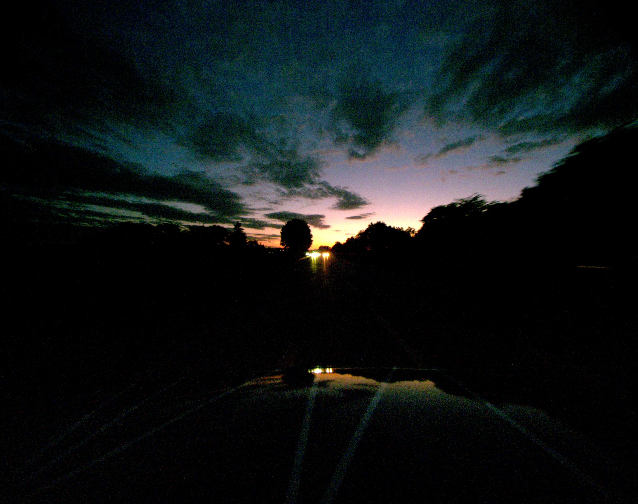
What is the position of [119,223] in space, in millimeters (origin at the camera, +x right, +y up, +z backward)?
(-54841, 8583, -61156)

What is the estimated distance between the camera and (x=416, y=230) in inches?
3145

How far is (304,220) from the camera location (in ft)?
232

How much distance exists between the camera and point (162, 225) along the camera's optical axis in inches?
2541

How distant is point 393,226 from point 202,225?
5696cm

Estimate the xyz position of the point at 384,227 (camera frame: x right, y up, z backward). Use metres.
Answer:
(20.84, 8.90, -73.28)

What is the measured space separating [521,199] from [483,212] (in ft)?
45.6

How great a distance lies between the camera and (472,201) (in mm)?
29333

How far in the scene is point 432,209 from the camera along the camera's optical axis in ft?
135

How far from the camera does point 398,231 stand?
192 ft

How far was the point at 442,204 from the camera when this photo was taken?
36159 millimetres

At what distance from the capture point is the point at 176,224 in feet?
223

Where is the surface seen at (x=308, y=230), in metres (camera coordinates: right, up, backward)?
(-3.71, 7.42, -71.06)

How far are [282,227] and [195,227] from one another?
26708 mm

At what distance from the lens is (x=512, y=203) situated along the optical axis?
4032 cm
